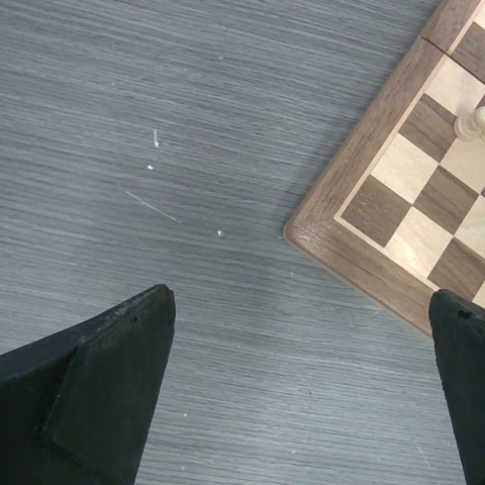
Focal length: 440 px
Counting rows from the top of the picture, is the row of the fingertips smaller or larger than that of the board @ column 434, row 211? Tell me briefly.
The row number is larger for the fingertips.
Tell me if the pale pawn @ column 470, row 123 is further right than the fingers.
yes
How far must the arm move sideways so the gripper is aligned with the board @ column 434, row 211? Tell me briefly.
Looks like 76 mm right.
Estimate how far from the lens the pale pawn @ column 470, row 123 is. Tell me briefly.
Approximately 245 mm.
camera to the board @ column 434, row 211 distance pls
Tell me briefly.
Estimated at 253 mm.
